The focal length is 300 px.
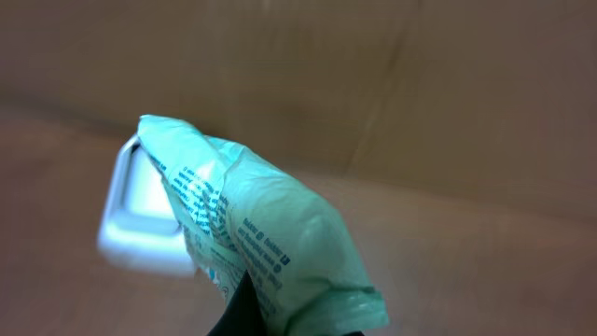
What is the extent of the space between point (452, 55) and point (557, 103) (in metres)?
0.100

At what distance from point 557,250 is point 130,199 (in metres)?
0.485

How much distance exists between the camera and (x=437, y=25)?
19.3 cm

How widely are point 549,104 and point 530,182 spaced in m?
0.137

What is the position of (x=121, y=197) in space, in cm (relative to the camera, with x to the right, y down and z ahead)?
(-16.2, 2.8, 27.9)

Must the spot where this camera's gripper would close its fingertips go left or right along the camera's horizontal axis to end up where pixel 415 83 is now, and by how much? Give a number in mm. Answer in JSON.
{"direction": "right", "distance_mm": 95}

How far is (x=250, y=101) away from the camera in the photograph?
0.289 meters

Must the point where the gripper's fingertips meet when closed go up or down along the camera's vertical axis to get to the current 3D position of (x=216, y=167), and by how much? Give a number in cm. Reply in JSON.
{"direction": "up", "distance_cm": 3.5}

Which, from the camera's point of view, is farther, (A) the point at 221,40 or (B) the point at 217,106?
(B) the point at 217,106

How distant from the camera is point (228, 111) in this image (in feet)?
1.017

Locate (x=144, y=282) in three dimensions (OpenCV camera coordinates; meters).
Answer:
(-0.158, 0.121, 0.313)

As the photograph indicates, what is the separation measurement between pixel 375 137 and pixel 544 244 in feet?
0.861

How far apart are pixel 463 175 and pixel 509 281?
13.3cm

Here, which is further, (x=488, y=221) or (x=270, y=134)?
(x=488, y=221)

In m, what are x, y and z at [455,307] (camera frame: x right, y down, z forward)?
(0.173, 0.153, 0.325)

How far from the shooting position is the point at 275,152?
0.366m

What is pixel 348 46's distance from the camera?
21.8 cm

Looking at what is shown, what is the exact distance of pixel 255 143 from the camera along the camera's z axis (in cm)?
35.4

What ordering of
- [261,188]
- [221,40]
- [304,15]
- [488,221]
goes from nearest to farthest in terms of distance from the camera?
[261,188] → [304,15] → [221,40] → [488,221]

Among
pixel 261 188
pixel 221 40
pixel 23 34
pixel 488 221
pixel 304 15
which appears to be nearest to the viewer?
pixel 261 188

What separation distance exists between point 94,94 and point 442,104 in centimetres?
35.0

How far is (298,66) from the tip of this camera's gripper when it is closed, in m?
0.186

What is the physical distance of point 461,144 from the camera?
0.975 feet

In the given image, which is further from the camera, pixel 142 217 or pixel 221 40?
pixel 142 217

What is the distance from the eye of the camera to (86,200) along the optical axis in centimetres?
35.0

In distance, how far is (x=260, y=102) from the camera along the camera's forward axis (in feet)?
0.945

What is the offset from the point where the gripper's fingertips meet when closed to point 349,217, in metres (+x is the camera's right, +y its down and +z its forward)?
(0.064, 0.027, 0.270)
